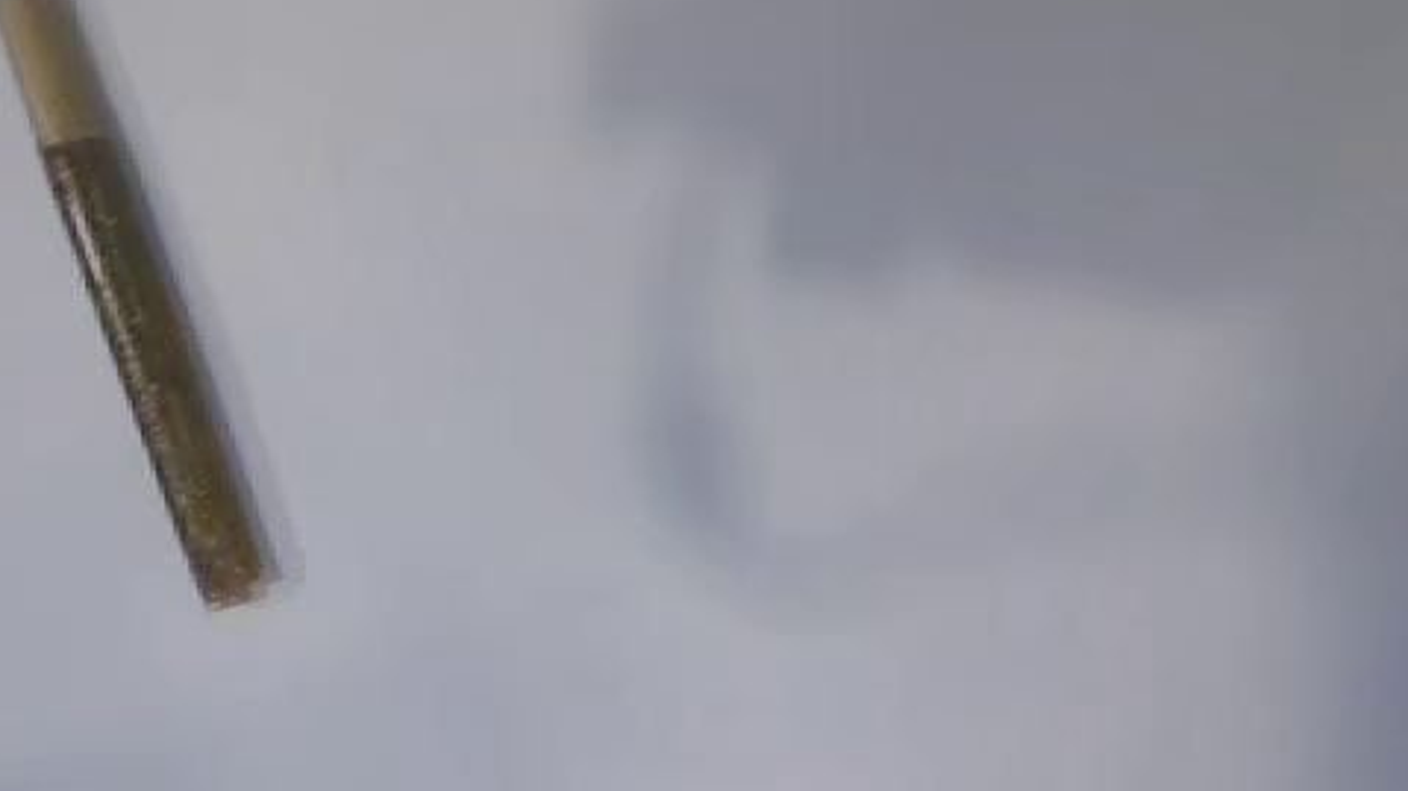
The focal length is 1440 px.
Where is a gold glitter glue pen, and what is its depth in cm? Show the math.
Pixel: (89, 172)
Edges: (96, 304), (165, 279)
Span in pixels = sqrt((165 - 96)^2 + (304 - 279)^2) = 73 px
Actual span: about 1.5 cm
Depth = focal length * actual span / span in pixels = 1440 * 1.5 / 73 = 29.6 cm
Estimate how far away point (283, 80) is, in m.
0.288
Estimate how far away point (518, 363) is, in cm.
28.8
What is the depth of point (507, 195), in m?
0.282
